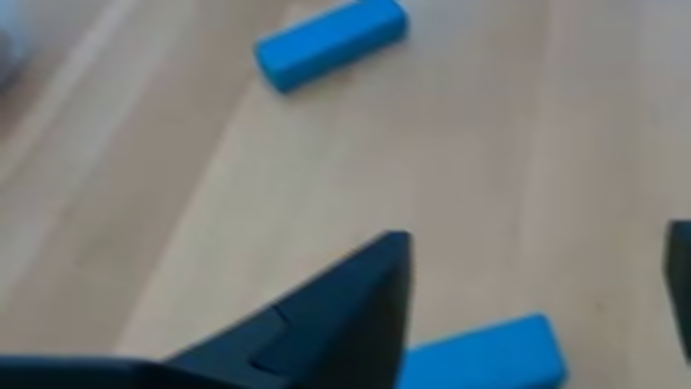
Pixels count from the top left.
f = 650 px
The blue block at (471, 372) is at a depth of 228 mm.
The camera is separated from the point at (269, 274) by 271 mm.
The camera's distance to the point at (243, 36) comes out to 344 mm.
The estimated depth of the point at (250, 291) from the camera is 268 mm.
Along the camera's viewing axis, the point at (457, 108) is 308 mm out.
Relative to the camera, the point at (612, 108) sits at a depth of 300 mm.
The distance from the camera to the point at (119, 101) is 326 mm.
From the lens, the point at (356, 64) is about 328 mm away.
